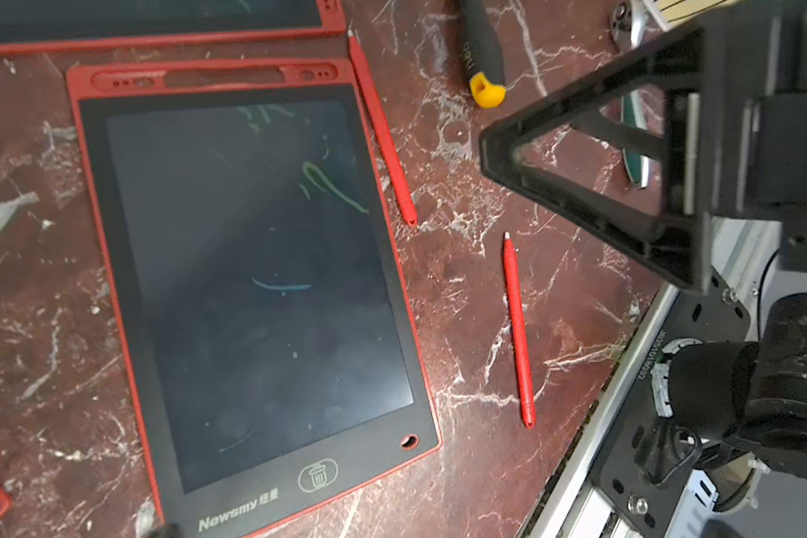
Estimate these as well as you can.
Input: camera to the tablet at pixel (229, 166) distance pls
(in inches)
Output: That's 10.7 inches.
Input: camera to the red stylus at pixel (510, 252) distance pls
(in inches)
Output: That's 13.5 inches.
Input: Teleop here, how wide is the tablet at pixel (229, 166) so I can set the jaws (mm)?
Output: Something like 141 millimeters.
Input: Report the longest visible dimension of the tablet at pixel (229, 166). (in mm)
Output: It's about 226 millimeters long.
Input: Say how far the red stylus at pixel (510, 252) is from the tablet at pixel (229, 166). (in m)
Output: Approximately 0.179 meters.
